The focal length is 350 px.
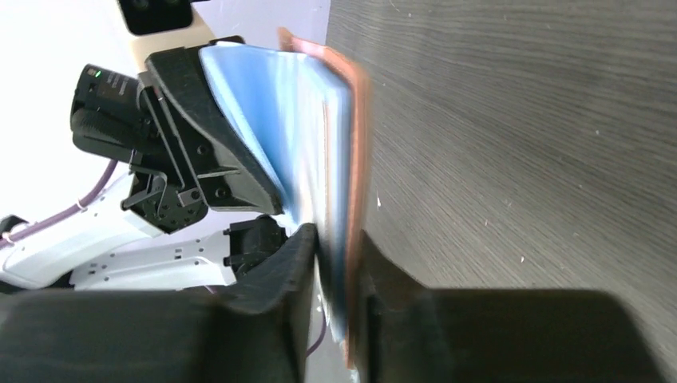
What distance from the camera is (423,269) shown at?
297 millimetres

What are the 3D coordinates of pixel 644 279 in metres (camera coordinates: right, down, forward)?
(0.124, 0.036, 0.140)

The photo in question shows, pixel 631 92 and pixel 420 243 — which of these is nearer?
pixel 631 92

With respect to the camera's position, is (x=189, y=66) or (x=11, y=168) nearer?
(x=189, y=66)

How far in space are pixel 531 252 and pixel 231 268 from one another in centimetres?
35.4

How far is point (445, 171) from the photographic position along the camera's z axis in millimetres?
266

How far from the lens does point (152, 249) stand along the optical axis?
449 millimetres

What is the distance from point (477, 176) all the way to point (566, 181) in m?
0.066

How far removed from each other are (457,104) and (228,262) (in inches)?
13.24

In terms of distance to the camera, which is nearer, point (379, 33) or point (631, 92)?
point (631, 92)

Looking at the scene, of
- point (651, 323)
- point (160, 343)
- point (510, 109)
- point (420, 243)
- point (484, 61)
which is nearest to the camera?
point (160, 343)

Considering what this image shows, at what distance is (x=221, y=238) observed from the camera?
46.5cm

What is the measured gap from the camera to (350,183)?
0.379ft

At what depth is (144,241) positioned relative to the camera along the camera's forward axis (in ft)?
1.460

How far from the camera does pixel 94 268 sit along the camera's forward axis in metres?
0.421

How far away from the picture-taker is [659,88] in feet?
0.443

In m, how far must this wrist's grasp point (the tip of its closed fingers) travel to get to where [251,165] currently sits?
0.061

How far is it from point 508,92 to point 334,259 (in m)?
0.159

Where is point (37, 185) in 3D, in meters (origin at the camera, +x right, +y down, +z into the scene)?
(-0.562, -0.013, 0.632)

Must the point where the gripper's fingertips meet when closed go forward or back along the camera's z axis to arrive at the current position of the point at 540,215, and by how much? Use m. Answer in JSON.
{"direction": "forward", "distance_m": 0.036}

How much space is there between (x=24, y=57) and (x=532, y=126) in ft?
2.343

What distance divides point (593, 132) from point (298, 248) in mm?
148

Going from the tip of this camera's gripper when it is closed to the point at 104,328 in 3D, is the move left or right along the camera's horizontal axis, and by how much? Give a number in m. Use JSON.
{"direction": "left", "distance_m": 0.019}

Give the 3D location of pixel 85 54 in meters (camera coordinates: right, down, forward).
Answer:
(-0.414, -0.225, 0.555)

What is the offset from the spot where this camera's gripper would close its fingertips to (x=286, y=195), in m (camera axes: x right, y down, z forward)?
(-0.024, -0.016, 0.022)

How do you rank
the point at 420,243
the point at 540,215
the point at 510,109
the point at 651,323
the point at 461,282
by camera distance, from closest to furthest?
the point at 651,323 < the point at 540,215 < the point at 510,109 < the point at 461,282 < the point at 420,243

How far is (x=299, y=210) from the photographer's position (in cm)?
16.1
